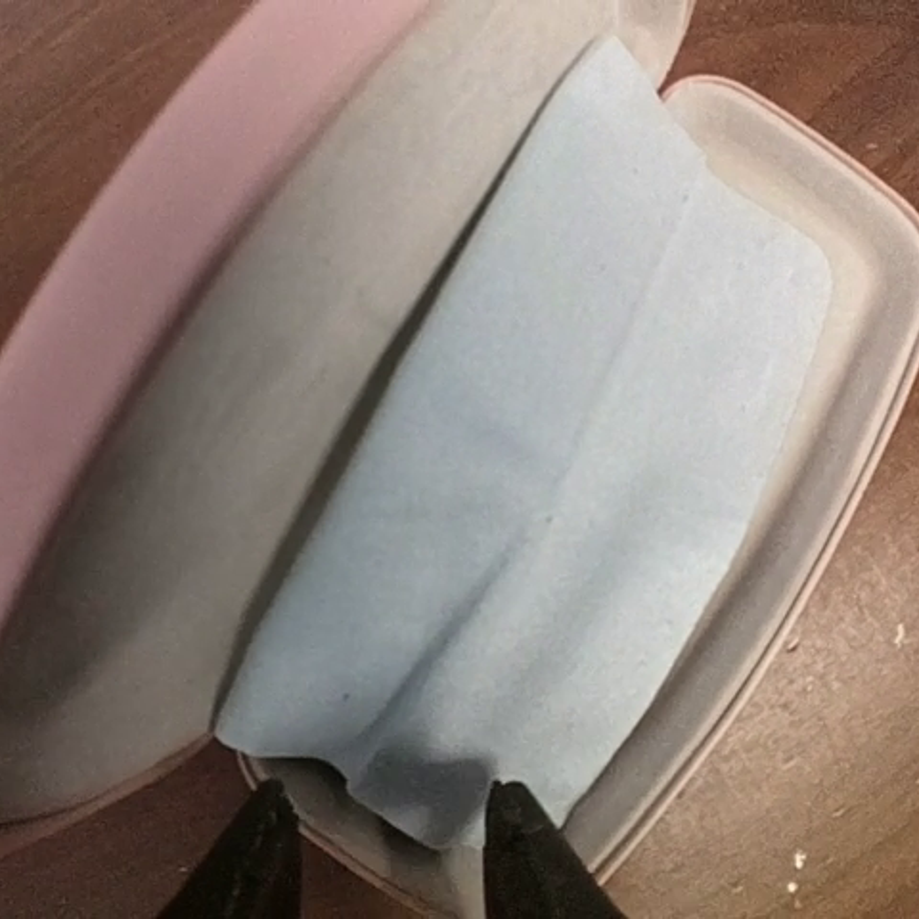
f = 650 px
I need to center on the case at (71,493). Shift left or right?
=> left
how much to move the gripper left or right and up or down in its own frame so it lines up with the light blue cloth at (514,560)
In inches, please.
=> right by 0.8 inches, then up by 1.3 inches
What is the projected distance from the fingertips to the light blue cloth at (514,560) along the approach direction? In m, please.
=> 0.023 metres
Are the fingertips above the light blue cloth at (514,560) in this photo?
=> no
